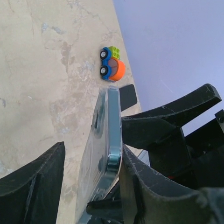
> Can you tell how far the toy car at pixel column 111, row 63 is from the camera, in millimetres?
~563 mm
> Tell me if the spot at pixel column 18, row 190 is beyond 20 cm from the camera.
no
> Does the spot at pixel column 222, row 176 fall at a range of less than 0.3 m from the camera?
yes
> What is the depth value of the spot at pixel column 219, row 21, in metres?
~0.559 m
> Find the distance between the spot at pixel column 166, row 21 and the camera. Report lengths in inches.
~24.6 in
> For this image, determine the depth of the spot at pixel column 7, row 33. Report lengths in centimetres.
~35.5 cm
